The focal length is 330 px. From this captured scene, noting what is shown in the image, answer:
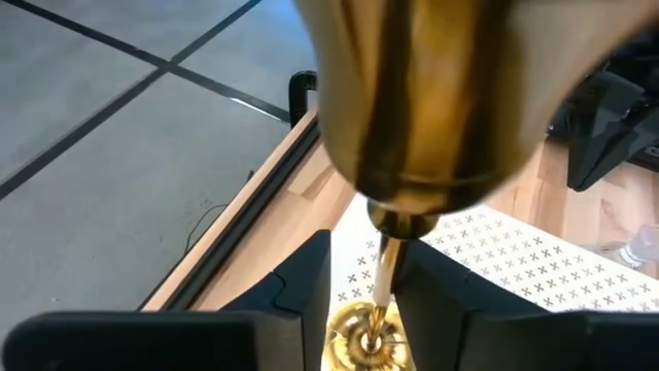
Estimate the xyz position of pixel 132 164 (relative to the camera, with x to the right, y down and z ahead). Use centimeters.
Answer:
(-94.9, -11.6, 157.2)

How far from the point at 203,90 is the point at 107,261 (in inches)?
40.97

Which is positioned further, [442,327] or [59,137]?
[59,137]

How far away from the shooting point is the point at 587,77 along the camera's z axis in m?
0.257

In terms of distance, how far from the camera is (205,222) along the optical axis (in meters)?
1.407

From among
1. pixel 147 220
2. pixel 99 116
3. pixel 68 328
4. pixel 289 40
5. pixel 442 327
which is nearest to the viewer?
pixel 68 328

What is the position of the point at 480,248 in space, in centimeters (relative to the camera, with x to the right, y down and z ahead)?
(11.8, 4.8, 26.5)

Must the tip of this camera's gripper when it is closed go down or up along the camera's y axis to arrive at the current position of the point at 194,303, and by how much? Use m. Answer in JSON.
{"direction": "down", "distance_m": 0.110}

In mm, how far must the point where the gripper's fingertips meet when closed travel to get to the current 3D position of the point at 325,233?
16

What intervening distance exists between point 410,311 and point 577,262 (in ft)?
0.817

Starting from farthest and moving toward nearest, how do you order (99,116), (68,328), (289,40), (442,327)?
(289,40), (99,116), (442,327), (68,328)

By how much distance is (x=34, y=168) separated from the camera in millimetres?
1548

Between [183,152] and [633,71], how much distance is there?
167.3 centimetres

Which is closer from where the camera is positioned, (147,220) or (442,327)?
(442,327)

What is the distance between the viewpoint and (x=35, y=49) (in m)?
2.074

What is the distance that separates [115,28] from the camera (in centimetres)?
222.7

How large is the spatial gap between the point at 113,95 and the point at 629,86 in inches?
86.76

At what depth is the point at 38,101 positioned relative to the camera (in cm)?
180.1

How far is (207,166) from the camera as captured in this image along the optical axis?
1573 millimetres

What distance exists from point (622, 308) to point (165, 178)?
1.624 metres

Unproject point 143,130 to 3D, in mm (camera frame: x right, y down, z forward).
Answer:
(-968, -300, 1701)

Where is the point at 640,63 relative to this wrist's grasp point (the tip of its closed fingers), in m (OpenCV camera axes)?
(0.215, -0.110, 0.131)

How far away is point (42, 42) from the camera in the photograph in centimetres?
212.2

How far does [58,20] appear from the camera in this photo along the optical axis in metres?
2.285

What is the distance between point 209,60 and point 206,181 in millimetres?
931

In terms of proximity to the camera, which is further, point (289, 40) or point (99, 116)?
point (289, 40)

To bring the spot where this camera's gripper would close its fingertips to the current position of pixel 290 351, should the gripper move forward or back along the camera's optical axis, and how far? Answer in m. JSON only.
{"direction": "back", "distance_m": 0.059}
